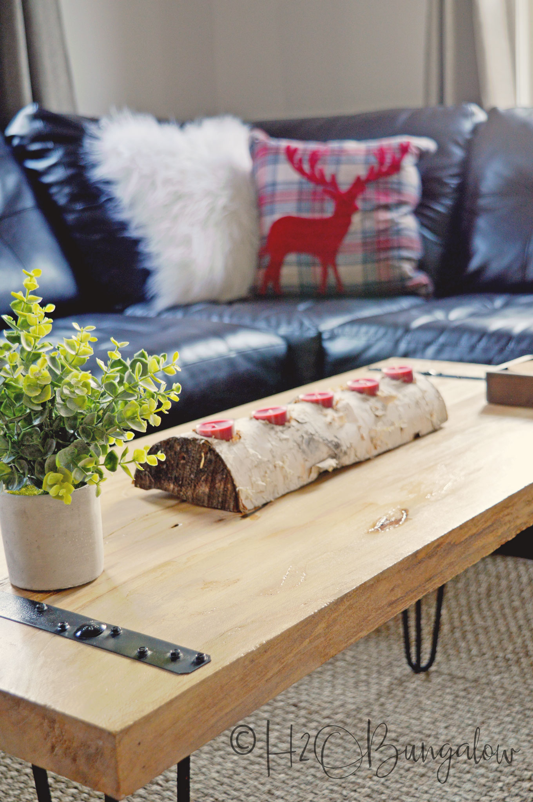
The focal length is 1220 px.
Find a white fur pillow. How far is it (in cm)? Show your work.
Position in the image: (182, 202)
Edge pixels: (126, 111), (233, 298)
Size in pixels = sqrt((233 - 126)**2 + (298 - 111)**2) = 215 px
True size ~ 53.9 cm
Depth = focal length * true size / size in pixels = 1220 * 53.9 / 215 = 305.9 cm
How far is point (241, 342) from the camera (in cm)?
268.6
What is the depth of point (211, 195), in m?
3.074
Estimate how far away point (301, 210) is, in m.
3.086
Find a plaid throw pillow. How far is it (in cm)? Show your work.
Position in the image: (338, 216)
Edge pixels: (256, 190), (420, 241)
Size in pixels = sqrt((420 - 256)**2 + (241 - 190)**2) = 172 px
True size ~ 43.1 cm
Depth = focal length * true size / size in pixels = 1220 * 43.1 / 172 = 305.7 cm
